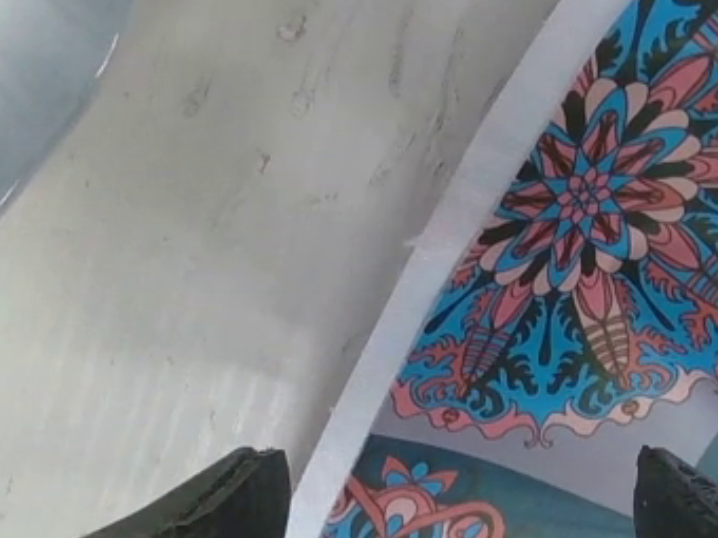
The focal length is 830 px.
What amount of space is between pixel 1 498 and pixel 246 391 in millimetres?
59

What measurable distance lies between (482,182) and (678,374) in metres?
0.058

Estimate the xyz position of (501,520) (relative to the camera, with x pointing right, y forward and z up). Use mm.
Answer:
(31, 176, -55)

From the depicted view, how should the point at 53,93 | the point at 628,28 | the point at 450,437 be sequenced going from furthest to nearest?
the point at 450,437
the point at 628,28
the point at 53,93

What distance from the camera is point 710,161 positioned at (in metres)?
0.156

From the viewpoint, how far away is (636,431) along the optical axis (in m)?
0.169

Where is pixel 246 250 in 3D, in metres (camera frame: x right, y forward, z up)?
(-0.021, 0.165, 0.003)

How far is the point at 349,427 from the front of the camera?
0.172 m

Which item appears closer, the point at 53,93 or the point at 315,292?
the point at 53,93

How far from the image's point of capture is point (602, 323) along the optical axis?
164mm

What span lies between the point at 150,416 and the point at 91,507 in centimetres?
2.6

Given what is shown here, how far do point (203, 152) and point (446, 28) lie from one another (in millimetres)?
50

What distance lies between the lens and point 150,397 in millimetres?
174

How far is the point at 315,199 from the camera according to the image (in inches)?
6.39

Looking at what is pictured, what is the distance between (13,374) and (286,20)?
89 mm

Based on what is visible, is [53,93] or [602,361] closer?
[53,93]

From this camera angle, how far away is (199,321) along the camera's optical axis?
0.555ft

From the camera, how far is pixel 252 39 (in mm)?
156

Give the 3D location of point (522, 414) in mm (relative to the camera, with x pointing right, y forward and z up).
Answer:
(34, 170, -31)

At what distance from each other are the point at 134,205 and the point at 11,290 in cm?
3.0

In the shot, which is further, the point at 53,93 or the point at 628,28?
the point at 628,28

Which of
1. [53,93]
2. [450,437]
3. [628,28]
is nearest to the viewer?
[53,93]

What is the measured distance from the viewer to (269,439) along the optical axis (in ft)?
0.571
